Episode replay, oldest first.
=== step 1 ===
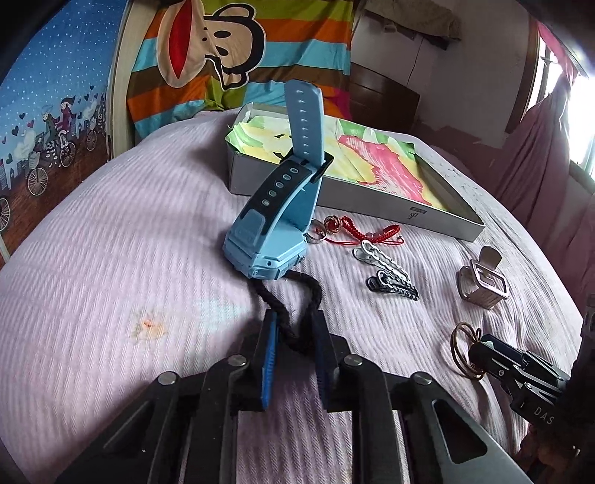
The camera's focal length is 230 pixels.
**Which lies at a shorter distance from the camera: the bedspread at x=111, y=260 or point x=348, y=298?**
the bedspread at x=111, y=260

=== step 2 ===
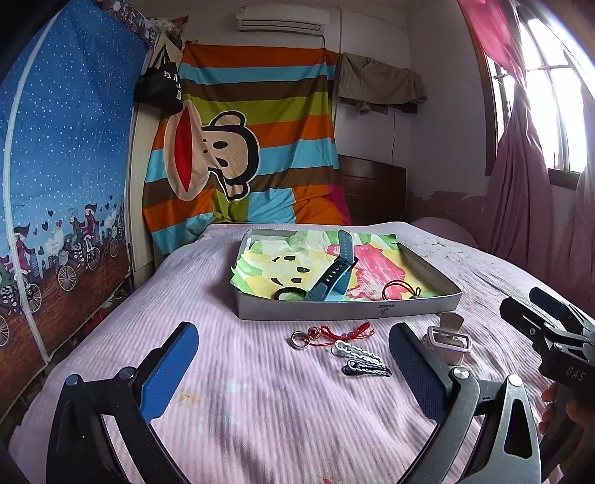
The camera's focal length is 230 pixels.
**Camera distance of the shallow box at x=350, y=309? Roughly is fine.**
26 centimeters

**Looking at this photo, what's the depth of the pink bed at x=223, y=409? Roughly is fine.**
13 centimeters

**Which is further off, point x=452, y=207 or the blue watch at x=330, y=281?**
point x=452, y=207

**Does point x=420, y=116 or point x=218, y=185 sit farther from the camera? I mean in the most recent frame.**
point x=420, y=116

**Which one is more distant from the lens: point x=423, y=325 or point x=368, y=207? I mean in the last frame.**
point x=368, y=207

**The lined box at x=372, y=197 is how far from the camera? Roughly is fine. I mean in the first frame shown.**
19 centimeters

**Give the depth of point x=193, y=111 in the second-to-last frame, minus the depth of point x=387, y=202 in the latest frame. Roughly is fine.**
-85 centimeters

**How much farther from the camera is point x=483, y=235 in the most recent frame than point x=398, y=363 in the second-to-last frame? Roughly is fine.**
82 centimeters

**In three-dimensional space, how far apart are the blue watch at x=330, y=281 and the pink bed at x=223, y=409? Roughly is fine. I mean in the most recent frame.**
18 centimeters

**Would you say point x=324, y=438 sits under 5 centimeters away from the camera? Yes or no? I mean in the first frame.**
no

